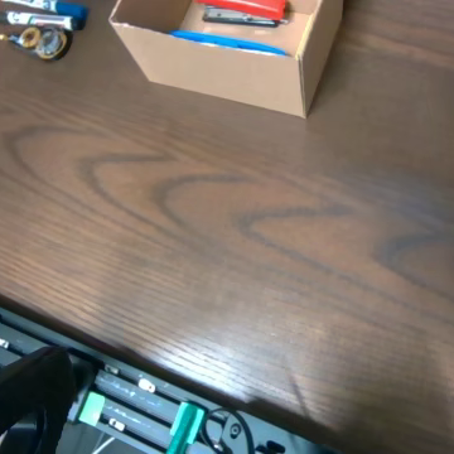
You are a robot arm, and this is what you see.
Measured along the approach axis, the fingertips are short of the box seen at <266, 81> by 13.3 in.
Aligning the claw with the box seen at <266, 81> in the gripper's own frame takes 0.1 in right and 1.3 in up.
